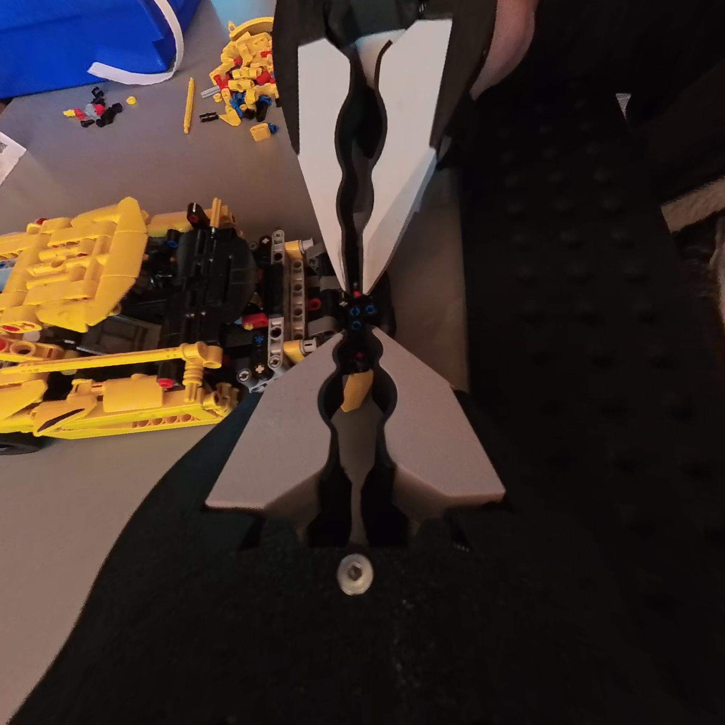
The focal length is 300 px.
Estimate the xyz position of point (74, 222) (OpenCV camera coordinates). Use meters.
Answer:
(-0.129, -0.063, 0.137)

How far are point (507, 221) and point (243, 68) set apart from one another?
29.9 cm

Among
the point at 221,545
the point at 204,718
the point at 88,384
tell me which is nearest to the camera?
the point at 204,718

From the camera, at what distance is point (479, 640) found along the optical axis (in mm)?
43

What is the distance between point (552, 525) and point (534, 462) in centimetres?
6.9

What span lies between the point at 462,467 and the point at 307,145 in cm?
14.5

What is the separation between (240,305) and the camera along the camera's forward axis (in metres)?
0.14

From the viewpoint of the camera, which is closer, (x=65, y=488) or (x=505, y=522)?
(x=505, y=522)

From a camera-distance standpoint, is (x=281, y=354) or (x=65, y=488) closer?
(x=281, y=354)

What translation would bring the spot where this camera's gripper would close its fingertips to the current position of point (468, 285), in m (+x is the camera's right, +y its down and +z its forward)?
(0.059, -0.028, 0.016)

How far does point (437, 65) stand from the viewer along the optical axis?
11.3 cm

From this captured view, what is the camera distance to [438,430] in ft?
0.27

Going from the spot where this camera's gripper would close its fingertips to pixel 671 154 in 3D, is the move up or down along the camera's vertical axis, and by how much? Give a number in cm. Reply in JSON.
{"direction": "up", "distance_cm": 10.3}

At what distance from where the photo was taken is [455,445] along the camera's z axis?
3.05 inches

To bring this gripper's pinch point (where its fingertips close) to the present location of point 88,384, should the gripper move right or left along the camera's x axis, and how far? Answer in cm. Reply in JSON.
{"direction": "left", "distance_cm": 12.2}

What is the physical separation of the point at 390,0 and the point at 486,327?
0.446 ft

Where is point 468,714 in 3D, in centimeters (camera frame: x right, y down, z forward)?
(1.3, 4.3, 3.7)

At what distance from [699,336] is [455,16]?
0.521 ft

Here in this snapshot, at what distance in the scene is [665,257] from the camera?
0.479 feet

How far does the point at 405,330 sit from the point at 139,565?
146 millimetres

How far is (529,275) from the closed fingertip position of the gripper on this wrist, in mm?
89

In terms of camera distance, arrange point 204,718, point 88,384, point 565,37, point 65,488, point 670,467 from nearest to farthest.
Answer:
point 204,718 < point 670,467 < point 88,384 < point 65,488 < point 565,37

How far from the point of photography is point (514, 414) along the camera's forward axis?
5.11 inches

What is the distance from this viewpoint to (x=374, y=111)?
16.0cm

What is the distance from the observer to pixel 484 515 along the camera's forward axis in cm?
6.2

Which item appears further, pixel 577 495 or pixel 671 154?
pixel 671 154

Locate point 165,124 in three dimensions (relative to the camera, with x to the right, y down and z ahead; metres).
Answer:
(-0.188, -0.227, 0.291)
